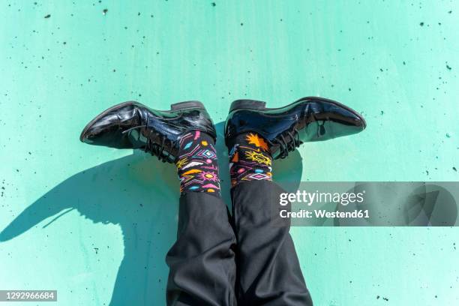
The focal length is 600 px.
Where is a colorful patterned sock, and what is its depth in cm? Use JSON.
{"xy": [198, 164], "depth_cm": 118.1}
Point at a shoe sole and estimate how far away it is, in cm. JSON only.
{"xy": [262, 106], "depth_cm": 127.7}
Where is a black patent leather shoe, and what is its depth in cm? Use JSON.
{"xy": [292, 122], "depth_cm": 123.4}
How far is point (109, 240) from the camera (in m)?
1.253
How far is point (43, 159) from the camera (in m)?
1.296
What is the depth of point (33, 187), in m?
1.280
